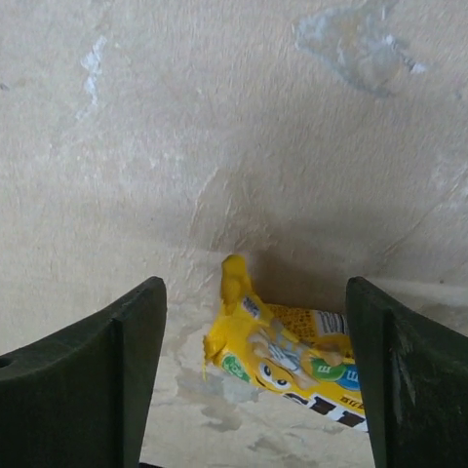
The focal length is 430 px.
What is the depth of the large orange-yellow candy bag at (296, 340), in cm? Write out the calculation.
Real size ~ 3.3 cm
Edges: (273, 391), (311, 310)
Size in pixels = sqrt((311 - 273)**2 + (391 - 310)**2) = 89 px
Depth = focal length * real size / size in pixels = 430 * 3.3 / 89 = 15.9 cm
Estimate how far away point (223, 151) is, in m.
0.142
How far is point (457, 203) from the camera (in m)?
0.136
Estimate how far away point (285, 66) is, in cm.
12.4
